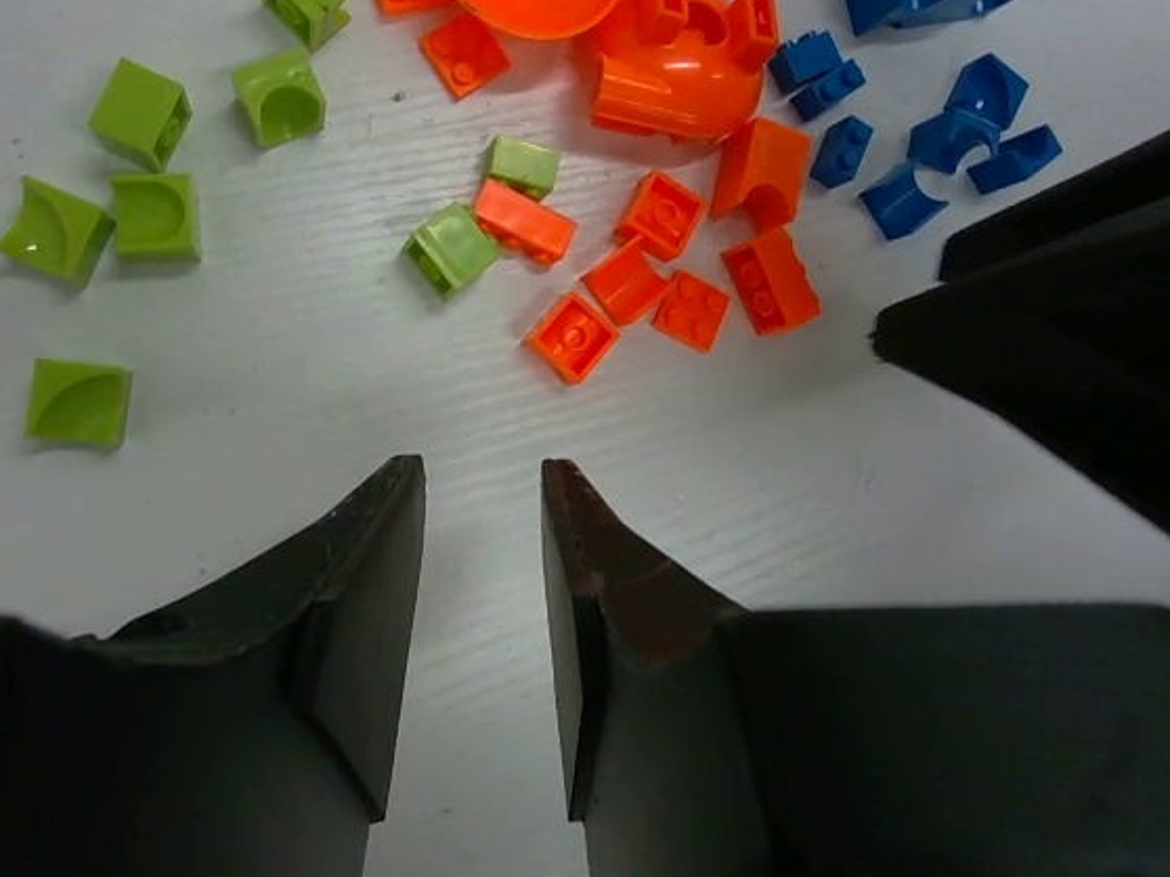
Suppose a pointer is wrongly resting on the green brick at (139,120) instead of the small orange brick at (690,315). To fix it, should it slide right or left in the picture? Right.
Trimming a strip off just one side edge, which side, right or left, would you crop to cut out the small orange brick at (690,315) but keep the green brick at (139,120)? Right.
